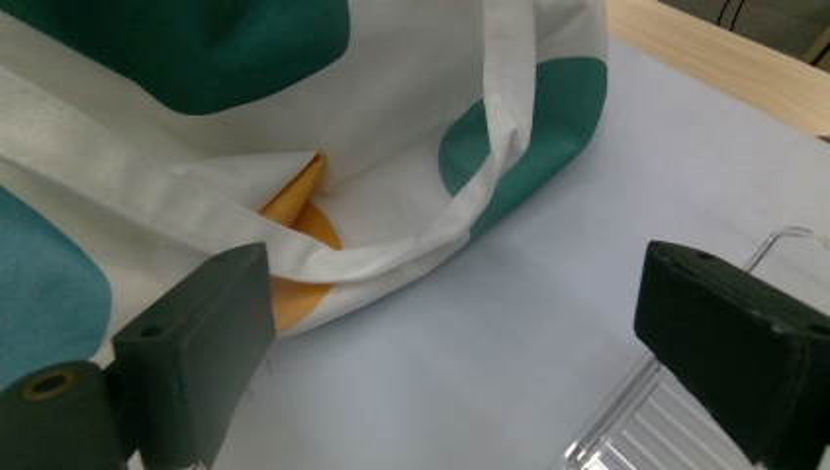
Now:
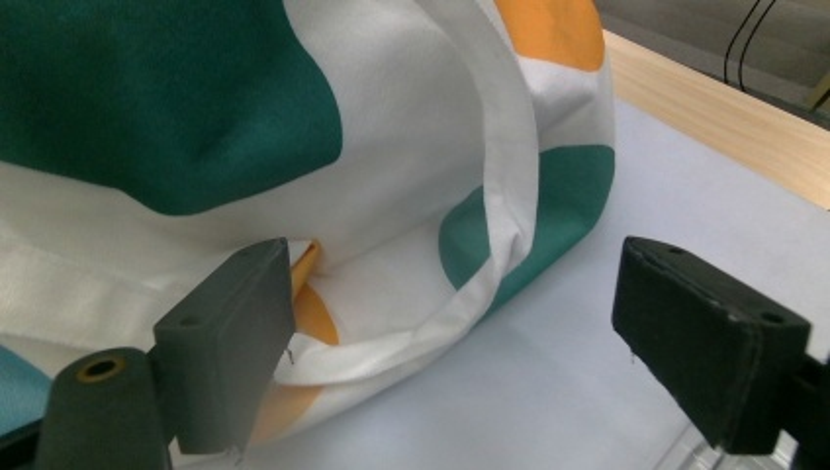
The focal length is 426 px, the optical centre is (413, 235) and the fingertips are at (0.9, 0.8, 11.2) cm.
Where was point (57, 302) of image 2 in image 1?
[89, 158]
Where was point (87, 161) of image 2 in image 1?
[106, 43]
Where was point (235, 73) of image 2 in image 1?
out of view
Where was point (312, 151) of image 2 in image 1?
[321, 40]
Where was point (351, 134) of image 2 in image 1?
[358, 23]
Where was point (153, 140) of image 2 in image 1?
[171, 18]
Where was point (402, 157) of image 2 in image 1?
[405, 57]
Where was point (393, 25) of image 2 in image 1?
out of view
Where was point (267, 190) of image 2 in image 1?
[276, 90]
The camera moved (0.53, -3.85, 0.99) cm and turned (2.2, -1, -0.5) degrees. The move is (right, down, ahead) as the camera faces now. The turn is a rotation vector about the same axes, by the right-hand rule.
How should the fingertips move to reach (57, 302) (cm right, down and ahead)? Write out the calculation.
In image 1: (89, 158)
Lens distortion: small
Corrected for the turn = (89, 158) rotated by (-2.2, 1, 0.5) degrees = (103, 173)
Shift in y = 173 - 302 = -129 px
Pixels from centre = 173 - 235 = -62 px
Depth = (focal length · move down - pixels from centre · move ahead) / shift = (426 · (-3.85) - (-62) · 0.99) / (-129) = (-1640.1 - (-61.38)) / (-129) = -1578.72 / (-129) = 12.2 cm
Right of the camera = (x - centre x) · depth / focal length = (57 - 413) · 12.2 / 426 = -10.2 cm
Down from the camera = (y - centre y) · depth / focal length = (302 - 235) · 12.2 / 426 = 1.9 cm
From the fingertips = (right, down, depth) - fingertips = (-10.2, 1.9, 12.2) - (0.9, 0.8, 11.2) = (-11.1, 1.1, 1.0) cm
Between the fingers? no
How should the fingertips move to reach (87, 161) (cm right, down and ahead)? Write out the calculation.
In image 1: (106, 43)
Lens distortion: small
Corrected for the turn = (106, 43) rotated by (-2.2, 1, 0.5) degrees = (124, 62)
Shift in y = 62 - 161 = -99 px
Pixels from centre = 62 - 235 = -173 px
Depth = (focal length · move down - pixels from centre · move ahead) / shift = (426 · (-3.85) - (-173) · 0.99) / (-99) = (-1640.1 - (-171.27)) / (-99) = -1468.83 / (-99) = 14.8 cm
Right of the camera ≈ -11.5 cm
Down from the camera ≈ -2.6 cm
From the fingertips = (right, down, depth) - fingertips = (-11.5, -2.6, 14.8) - (0.9, 0.8, 11.2) = (-12.4, -3.4, 3.6) cm
Between the fingers? no
